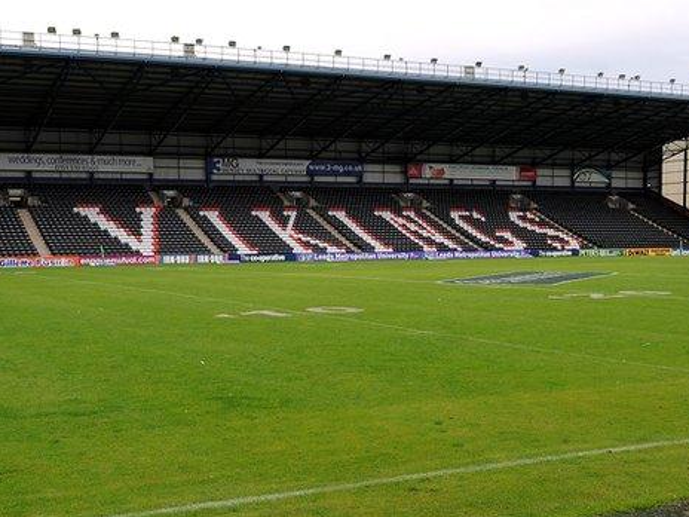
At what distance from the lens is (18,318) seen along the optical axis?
21.4 meters

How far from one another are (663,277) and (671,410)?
30.0 m

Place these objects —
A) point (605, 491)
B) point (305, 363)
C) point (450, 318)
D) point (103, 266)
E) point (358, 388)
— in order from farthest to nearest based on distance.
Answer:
point (103, 266) > point (450, 318) > point (305, 363) > point (358, 388) > point (605, 491)

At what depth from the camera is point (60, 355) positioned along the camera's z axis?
14998 millimetres

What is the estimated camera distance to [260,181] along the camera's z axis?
253ft

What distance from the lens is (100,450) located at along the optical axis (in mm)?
8630

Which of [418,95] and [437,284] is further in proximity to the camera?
[418,95]

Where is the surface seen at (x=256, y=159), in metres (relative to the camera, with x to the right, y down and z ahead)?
(-7.67, -8.57, 75.49)

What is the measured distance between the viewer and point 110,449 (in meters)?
8.70

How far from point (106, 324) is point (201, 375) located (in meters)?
7.76

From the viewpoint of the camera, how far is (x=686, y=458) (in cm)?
836

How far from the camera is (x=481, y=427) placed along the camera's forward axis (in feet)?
31.9

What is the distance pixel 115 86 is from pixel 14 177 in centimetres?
1475

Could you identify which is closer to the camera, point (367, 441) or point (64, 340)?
point (367, 441)

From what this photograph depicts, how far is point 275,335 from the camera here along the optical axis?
58.9 ft

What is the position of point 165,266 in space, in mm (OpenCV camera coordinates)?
(-11557, 527, 56033)

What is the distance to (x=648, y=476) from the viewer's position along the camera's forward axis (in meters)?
7.78

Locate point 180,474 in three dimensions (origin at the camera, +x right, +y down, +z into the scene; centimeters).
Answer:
(-148, 195, 784)

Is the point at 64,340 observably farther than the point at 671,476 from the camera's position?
Yes

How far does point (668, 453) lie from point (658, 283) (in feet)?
89.8

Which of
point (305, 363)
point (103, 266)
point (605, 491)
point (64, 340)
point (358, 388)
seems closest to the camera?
point (605, 491)

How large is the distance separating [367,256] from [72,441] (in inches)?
2337

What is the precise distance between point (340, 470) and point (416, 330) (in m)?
10.8
